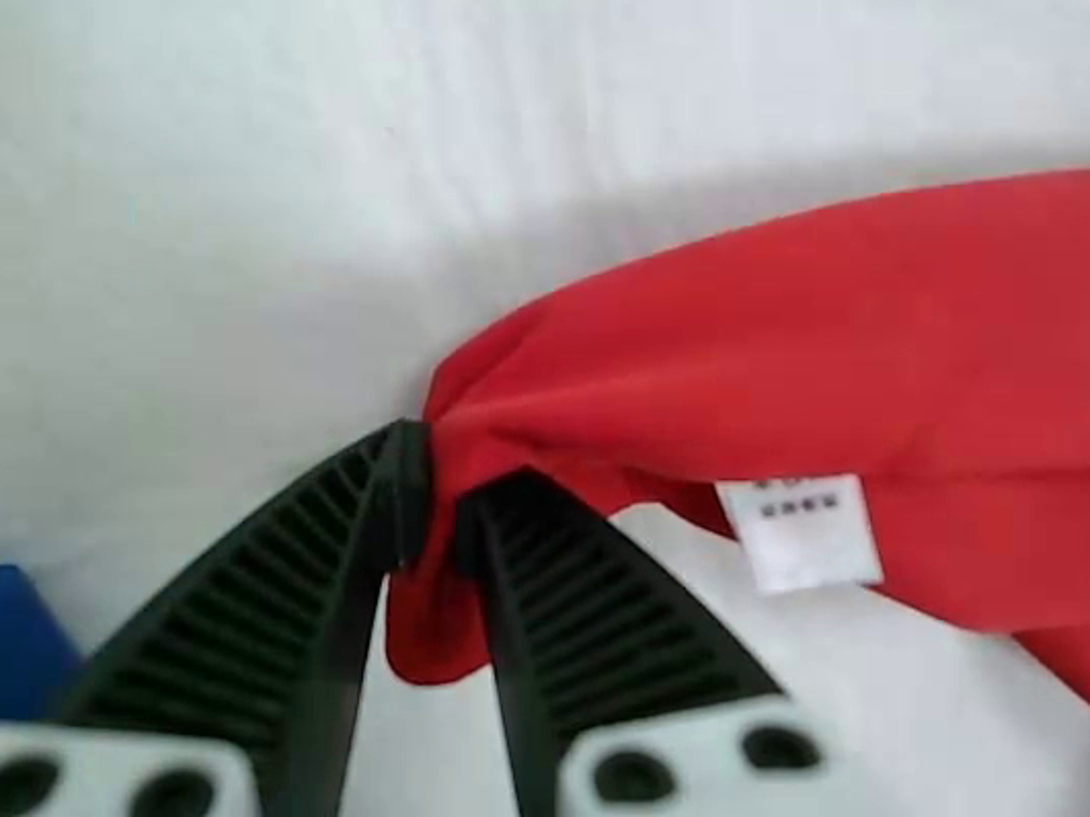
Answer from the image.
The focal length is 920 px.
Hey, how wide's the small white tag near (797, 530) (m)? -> It measures about 0.018 meters.
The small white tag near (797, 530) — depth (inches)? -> Roughly 5.1 inches.
